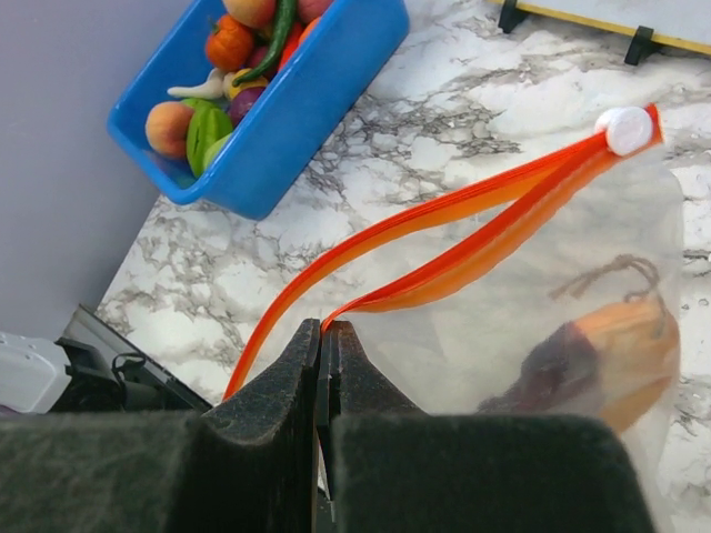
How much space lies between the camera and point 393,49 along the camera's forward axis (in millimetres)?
616

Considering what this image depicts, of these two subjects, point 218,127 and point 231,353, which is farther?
point 218,127

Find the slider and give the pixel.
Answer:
(627,130)

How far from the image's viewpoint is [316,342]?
0.394 feet

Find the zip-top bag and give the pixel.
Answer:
(542,244)

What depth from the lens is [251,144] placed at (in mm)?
531

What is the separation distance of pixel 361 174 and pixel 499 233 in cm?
46.1

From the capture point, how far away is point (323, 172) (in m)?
0.60

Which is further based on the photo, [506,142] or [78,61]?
[78,61]

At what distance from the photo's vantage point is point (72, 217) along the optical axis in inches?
28.57

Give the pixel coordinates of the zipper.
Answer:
(448, 208)

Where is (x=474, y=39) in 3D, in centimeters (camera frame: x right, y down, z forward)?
(13.9, -26.5, 56.3)

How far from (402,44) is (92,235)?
1.810 feet

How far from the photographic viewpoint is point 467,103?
0.53 meters

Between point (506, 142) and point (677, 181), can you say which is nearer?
point (677, 181)

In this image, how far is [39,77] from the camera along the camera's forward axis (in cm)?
64.4

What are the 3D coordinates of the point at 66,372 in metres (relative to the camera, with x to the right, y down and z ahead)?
(-0.290, 0.106, 0.473)

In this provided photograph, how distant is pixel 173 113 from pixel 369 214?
313 millimetres

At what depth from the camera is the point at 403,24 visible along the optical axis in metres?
0.60

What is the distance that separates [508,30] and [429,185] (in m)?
0.20
